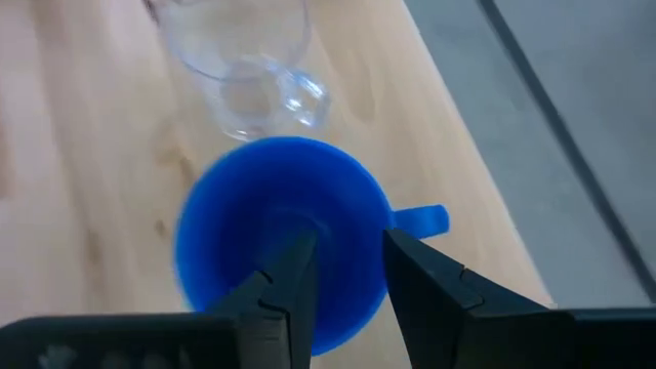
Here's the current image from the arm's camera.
How does the arm need to move the fingertips, in the gripper frame, to reach the handle seen at (x=309, y=100)? Report lengths in inches. A rough figure will do. Return JSON. Use signs: + is right and up and forward. Answer: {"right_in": -1, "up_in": 1, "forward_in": 6}
What's the remaining forward stroke to the blue mug seen at (x=285, y=186)? Report lengths in inches. A rough figure will do. Return JSON. Answer: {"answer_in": 2}
